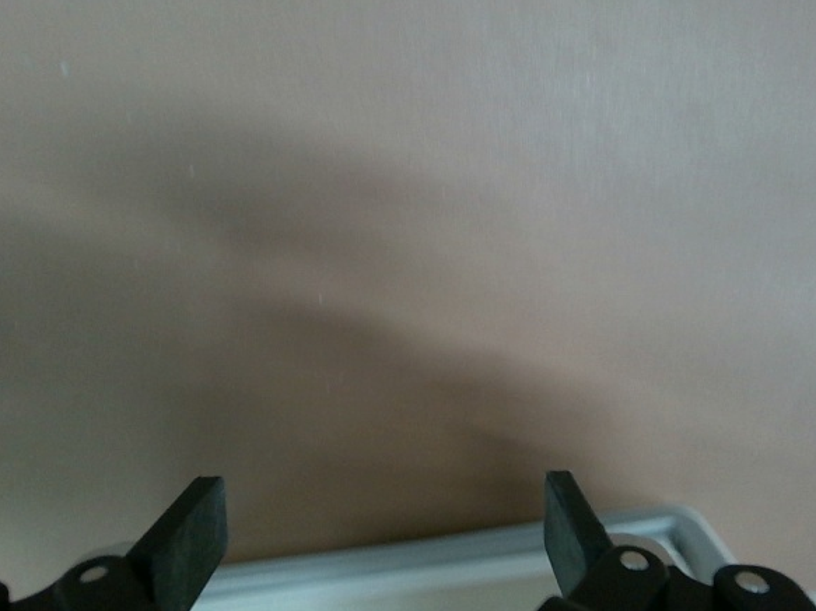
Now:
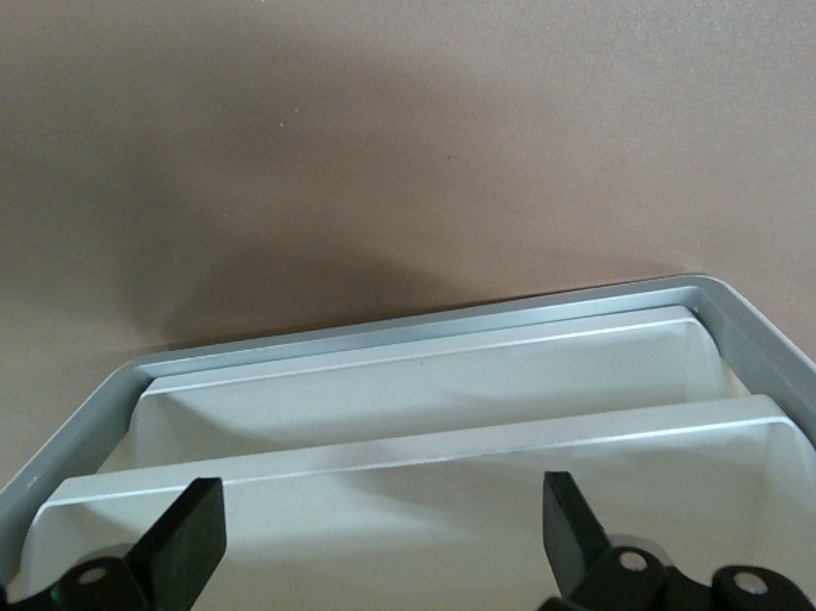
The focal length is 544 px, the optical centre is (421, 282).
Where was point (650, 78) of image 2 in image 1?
[624, 353]
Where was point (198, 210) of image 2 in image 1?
[237, 446]
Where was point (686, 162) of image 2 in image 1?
[657, 414]
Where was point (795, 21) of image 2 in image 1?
[732, 316]
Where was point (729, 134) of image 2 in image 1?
[690, 394]
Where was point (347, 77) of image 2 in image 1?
[377, 348]
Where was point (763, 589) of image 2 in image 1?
on the gripper
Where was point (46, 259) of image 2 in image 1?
[90, 484]
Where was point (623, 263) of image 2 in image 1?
[609, 492]
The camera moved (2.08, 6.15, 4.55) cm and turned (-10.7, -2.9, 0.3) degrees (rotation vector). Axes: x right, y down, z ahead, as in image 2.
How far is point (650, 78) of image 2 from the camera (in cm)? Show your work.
Match in image 1: (624, 353)
Lens distortion: small
With the camera's turn undone = (624, 353) rotated by (10.7, 2.9, -0.3) degrees = (655, 250)
Shift in y = 250 - 78 = 172 px
Pixels from centre = 250 - 282 = -32 px
Depth = (focal length * move down - pixels from centre * move ahead) / shift = (544 * 6.15 - (-32) * 4.55) / 172 = (3345.6 - (-145.6)) / 172 = 3491.2 / 172 = 20.3 cm
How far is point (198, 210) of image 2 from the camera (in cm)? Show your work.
Match in image 1: (237, 446)
Lens distortion: small
With the camera's turn undone = (237, 446) rotated by (10.7, 2.9, -0.3) degrees = (274, 339)
Shift in y = 339 - 210 = 129 px
Pixels from centre = 339 - 282 = 57 px
Depth = (focal length * move down - pixels from centre * move ahead) / shift = (544 * 6.15 - 57 * 4.55) / 129 = (3345.6 - 259.35) / 129 = 3086.25 / 129 = 23.9 cm
